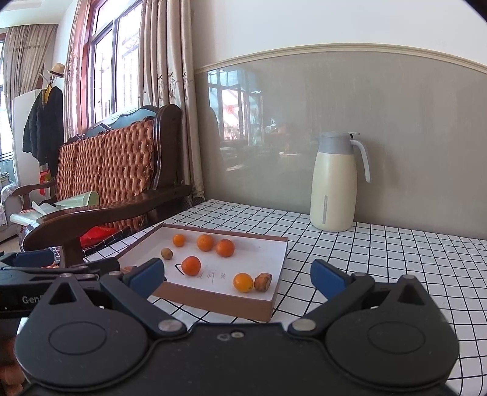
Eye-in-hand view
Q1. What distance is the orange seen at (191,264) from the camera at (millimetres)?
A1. 432 millimetres

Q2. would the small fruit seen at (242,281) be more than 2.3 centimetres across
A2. Yes

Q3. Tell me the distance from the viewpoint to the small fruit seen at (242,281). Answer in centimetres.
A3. 38.3 centimetres

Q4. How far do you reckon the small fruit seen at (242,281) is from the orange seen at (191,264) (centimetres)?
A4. 11.2 centimetres

